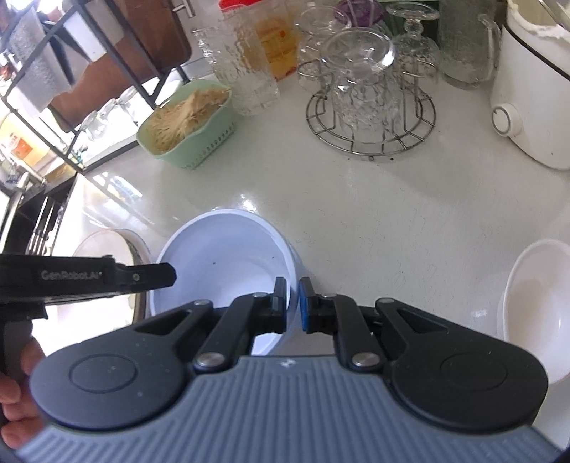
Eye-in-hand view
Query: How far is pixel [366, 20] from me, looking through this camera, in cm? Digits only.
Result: 21.5
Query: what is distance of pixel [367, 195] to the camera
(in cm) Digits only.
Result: 26.3
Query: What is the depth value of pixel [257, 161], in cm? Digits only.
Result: 32.5
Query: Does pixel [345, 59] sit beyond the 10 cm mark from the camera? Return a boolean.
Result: True
